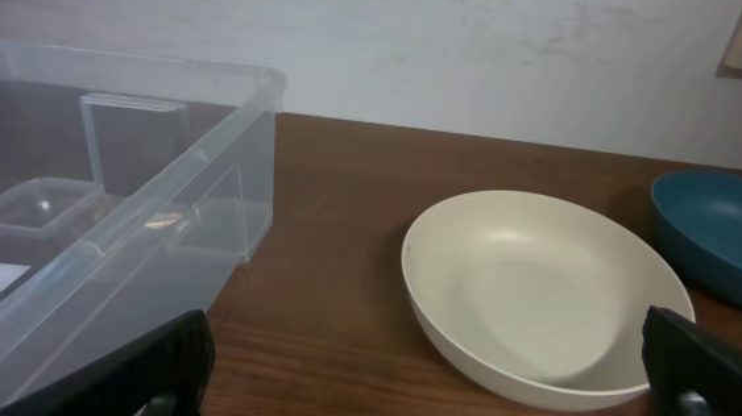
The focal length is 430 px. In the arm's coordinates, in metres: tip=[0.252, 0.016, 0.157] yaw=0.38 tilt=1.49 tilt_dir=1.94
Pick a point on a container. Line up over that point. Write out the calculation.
Container: pixel (139, 133)
Spot straight below the gripper: below the picture
Gap right in the picture ~ -0.243 m
Gap up in the picture ~ 0.284 m
Picture right, in the arm's axes = (cos(yaw), sin(yaw)) = (cos(0.38), sin(0.38)) = (0.929, 0.371)
Picture up, in the arm's axes = (-sin(yaw), cos(yaw)) = (-0.371, 0.929)
Move = gap right * picture right + gap up * picture up = -0.243 * (0.929, 0.371) + 0.284 * (-0.371, 0.929) = (-0.331, 0.174) m
New position = tip + move = (0.252, 0.016) + (-0.331, 0.174) = (-0.079, 0.190) m
Length of the move = sqrt((-0.331)**2 + 0.174**2) = 0.374 m
Lined up before moving (within 0.02 m)? 0.374 >= 0.02, so no
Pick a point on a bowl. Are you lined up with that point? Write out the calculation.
Bowl: pixel (534, 279)
Spot straight below the gripper: below the picture
Gap right in the picture ~ 0.114 m
Gap up in the picture ~ 0.209 m
Picture right, in the arm's axes = (cos(yaw), sin(yaw)) = (cos(0.38), sin(0.38)) = (0.929, 0.371)
Picture up, in the arm's axes = (-sin(yaw), cos(yaw)) = (-0.371, 0.929)
Move = gap right * picture right + gap up * picture up = 0.114 * (0.929, 0.371) + 0.209 * (-0.371, 0.929) = (0.028, 0.236) m
New position = tip + move = (0.252, 0.016) + (0.028, 0.236) = (0.280, 0.252) m
Length of the move = sqrt(0.028**2 + 0.236**2) = 0.238 m
Lined up (within 0.02 m)? 0.238 >= 0.02, so no
